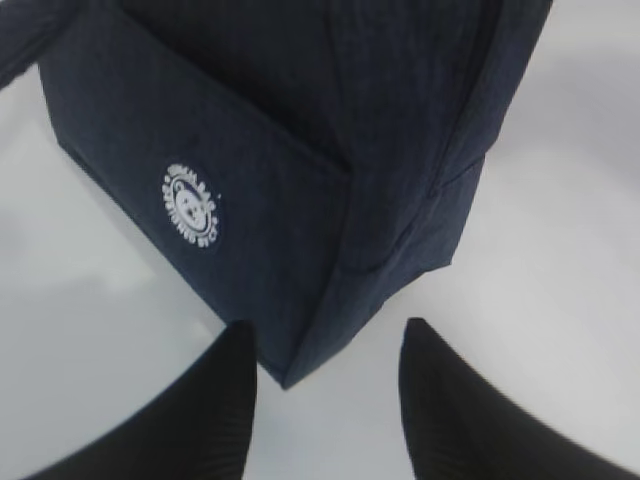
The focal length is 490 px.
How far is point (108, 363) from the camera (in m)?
0.22
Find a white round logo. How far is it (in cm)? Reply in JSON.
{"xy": [190, 208], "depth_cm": 17.7}
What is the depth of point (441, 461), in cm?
8.5
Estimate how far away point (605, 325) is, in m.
0.26
